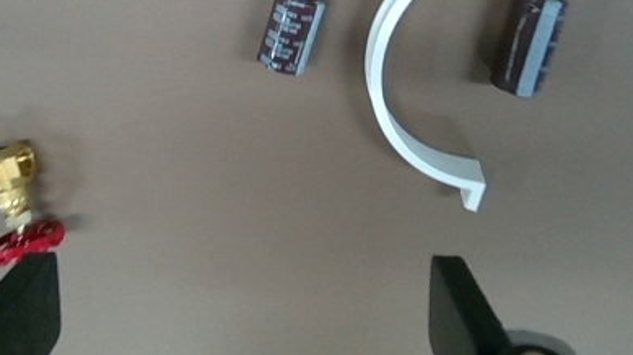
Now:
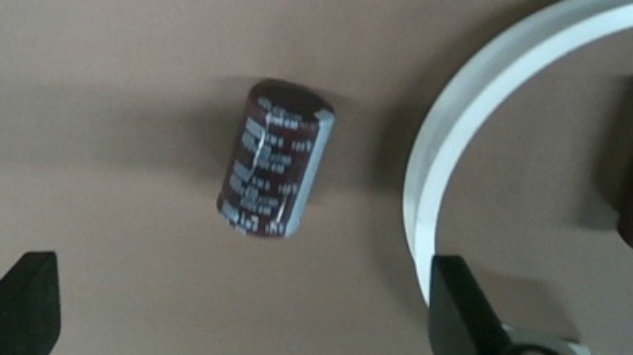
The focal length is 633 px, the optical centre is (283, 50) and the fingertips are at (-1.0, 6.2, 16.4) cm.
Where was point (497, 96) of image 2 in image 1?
out of view
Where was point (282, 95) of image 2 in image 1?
out of view
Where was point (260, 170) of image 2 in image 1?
[283, 32]
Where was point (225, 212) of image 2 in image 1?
[262, 59]
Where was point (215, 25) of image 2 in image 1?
out of view
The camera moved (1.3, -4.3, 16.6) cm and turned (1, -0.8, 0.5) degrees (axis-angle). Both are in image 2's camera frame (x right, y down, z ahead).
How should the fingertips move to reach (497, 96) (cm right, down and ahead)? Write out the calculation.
Same point in image 1: out of view, so can't triangulate
Estimated depth ≈ 19.9 cm
Right of the camera = (x − centre x) × depth / focal length = (497 − 283) × 19.9 / 633 = 6.7 cm
Down from the camera = (y − centre y) × depth / focal length = (96 − 50) × 19.9 / 633 = 1.4 cm
Offset = (right, down, depth) − fingertips = (6.7, 1.4, 19.9) − (-1.0, 6.2, 16.4) = (7.7, -4.8, 3.5) cm
Between the fingers? no
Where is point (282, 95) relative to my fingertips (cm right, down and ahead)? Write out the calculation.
Same point in image 1: out of view, so can't triangulate
Estimated depth ≈ 21.2 cm
Right of the camera = (x − centre x) × depth / focal length = (282 − 283) × 21.2 / 633 = 0.0 cm
Down from the camera = (y − centre y) × depth / focal length = (95 − 50) × 21.2 / 633 = 1.5 cm
Offset = (right, down, depth) − fingertips = (0.0, 1.5, 21.2) − (-1.0, 6.2, 16.4) = (1.0, -4.7, 4.8) cm
Between the fingers? no
